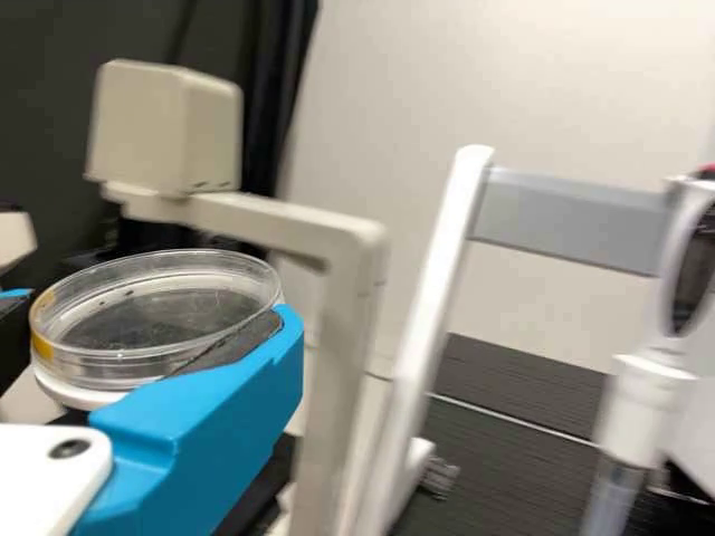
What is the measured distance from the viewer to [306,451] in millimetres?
273

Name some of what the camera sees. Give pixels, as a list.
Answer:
- round dish (158, 324)

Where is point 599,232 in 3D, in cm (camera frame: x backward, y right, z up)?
(-28.9, 13.8, 2.0)

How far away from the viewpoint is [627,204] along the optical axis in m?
0.282

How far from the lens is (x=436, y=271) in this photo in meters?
0.321

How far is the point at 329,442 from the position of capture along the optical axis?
268 mm

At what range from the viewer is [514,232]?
309 mm

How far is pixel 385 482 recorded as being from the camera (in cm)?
32.6

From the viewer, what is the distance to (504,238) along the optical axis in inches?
12.25

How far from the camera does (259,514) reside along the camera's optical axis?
0.336m

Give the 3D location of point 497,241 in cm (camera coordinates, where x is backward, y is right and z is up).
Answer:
(-31.3, 8.7, 1.6)
